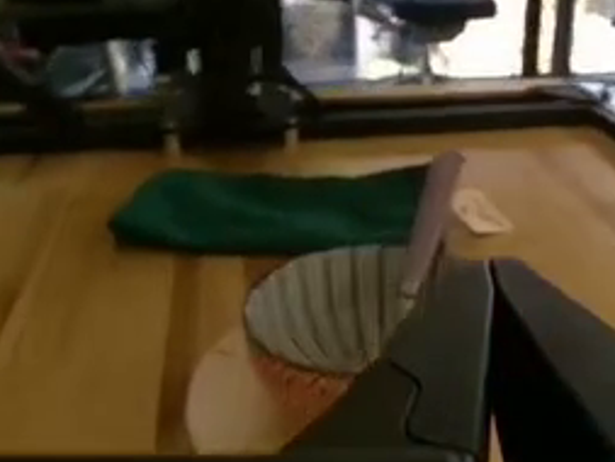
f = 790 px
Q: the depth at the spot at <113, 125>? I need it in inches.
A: About 29.4 in.
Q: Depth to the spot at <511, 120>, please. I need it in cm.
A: About 79.2 cm.
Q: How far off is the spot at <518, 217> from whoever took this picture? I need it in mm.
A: About 592 mm.
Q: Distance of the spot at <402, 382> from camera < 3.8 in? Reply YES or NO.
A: YES.
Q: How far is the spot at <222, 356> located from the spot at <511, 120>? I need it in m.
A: About 0.472 m.
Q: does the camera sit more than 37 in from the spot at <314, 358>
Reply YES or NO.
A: NO.
